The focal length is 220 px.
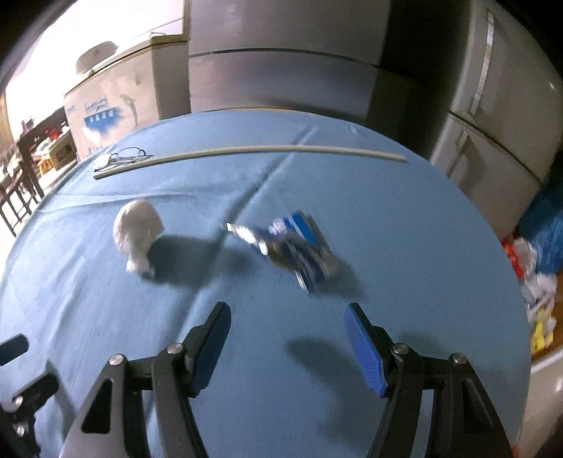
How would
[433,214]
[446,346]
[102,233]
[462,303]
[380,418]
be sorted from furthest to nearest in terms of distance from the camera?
[433,214]
[102,233]
[462,303]
[446,346]
[380,418]

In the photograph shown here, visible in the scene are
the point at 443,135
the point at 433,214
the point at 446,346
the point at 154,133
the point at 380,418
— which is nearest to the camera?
the point at 380,418

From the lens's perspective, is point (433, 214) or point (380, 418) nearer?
point (380, 418)

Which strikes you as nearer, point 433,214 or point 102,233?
point 102,233

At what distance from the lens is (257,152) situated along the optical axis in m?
0.310

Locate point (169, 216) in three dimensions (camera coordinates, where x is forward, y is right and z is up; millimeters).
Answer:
(212, -125, 34)

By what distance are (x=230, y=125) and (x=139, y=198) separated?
0.260 m

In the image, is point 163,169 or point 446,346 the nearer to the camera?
point 446,346

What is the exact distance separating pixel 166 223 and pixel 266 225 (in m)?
0.108

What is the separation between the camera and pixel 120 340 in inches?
4.88

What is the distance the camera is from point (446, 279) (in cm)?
18.2

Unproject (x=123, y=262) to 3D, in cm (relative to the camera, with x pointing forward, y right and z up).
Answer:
(17.0, -15.8, -1.5)

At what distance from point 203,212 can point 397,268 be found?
20.5 cm

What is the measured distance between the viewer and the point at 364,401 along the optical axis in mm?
114

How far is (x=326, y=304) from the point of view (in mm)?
162

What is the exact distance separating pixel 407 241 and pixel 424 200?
0.115 meters

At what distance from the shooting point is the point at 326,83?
452 millimetres

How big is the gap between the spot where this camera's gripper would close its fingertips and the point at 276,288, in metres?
0.040

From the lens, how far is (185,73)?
667mm

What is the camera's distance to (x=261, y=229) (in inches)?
8.14

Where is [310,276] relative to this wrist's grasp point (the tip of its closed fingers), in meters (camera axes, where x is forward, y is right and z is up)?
(0.039, 0.020, 0.014)

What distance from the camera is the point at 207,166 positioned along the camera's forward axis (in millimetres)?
278

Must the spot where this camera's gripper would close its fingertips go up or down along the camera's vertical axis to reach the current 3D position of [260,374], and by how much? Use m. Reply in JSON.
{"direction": "down", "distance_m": 0.048}

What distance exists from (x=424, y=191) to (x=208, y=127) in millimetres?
425

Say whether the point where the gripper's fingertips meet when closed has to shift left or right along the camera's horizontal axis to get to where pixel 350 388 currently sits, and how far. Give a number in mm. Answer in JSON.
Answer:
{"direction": "right", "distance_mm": 45}

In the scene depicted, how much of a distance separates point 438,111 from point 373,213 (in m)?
0.669

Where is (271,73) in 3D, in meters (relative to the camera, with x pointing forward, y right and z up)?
(0.462, -0.035, 0.487)
